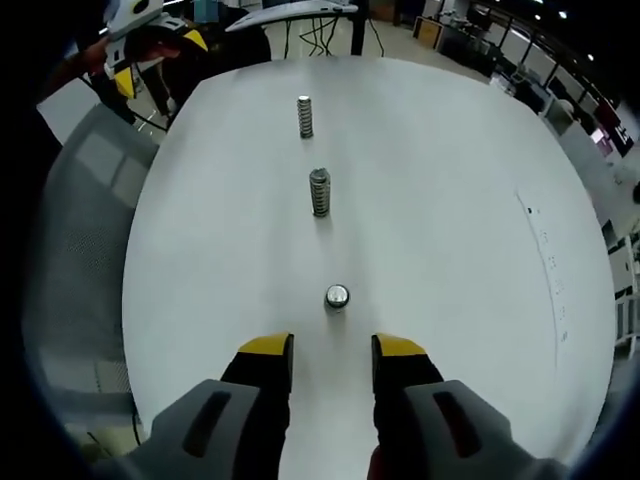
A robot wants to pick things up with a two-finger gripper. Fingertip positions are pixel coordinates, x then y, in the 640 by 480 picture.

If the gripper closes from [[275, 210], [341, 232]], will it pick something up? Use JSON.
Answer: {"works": false, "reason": "misses"}

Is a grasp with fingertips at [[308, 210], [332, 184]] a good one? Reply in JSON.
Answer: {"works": true}

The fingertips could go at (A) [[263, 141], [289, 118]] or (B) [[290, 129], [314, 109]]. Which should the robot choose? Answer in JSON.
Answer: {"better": "B", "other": "finger_hits_object"}

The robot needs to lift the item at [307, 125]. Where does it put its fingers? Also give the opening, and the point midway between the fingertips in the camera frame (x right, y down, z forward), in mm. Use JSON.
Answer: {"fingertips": [[289, 119], [321, 120]], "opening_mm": 38, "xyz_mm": [-26, -143, 213]}

